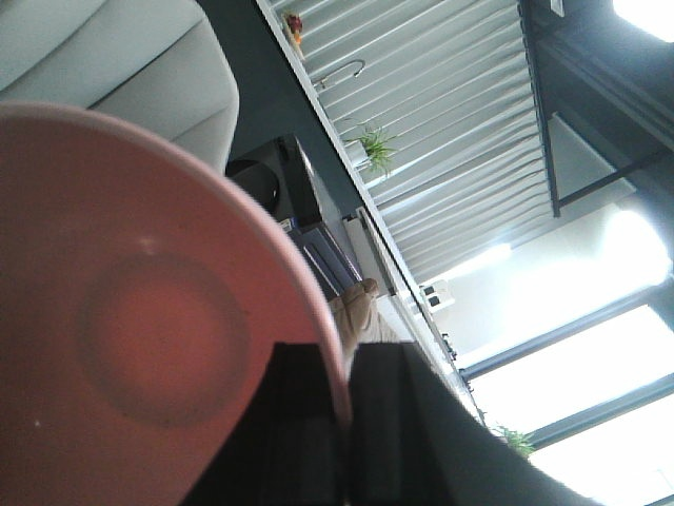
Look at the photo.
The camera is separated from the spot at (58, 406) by 17.0 centimeters.
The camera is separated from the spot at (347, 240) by 238.0 centimeters.
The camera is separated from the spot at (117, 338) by 17.3 centimeters.
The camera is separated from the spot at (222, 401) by 16.8 centimeters.
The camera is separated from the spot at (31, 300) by 16.6 centimeters.
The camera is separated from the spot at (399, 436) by 9.2 centimeters.
